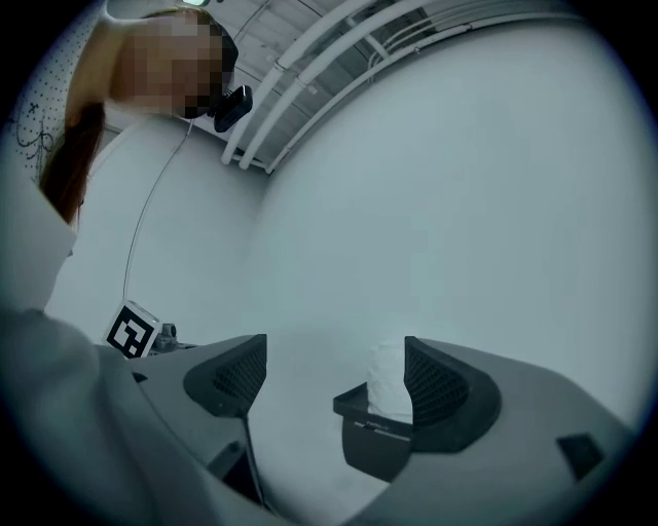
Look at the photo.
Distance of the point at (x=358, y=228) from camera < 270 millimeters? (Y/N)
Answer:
N
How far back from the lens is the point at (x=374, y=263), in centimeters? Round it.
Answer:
33
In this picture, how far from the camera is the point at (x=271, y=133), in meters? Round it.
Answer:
1.19
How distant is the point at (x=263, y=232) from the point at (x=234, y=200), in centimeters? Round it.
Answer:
53
